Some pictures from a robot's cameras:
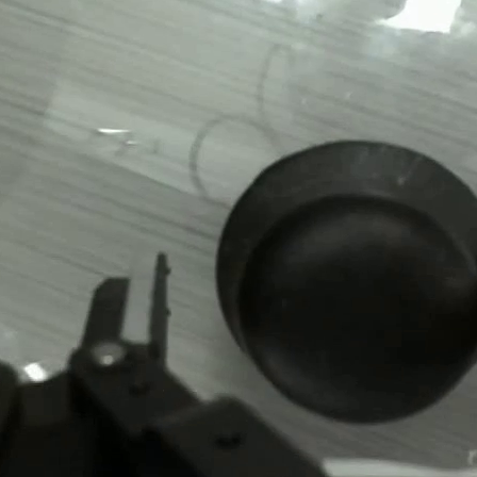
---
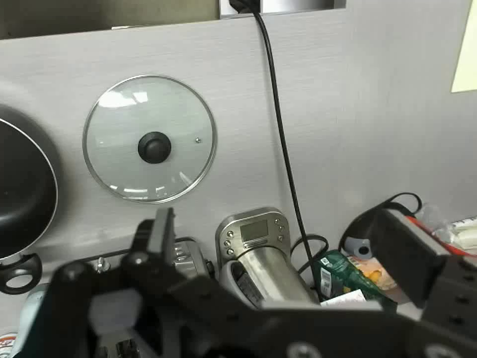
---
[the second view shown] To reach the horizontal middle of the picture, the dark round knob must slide right.
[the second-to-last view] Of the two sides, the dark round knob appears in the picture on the right.
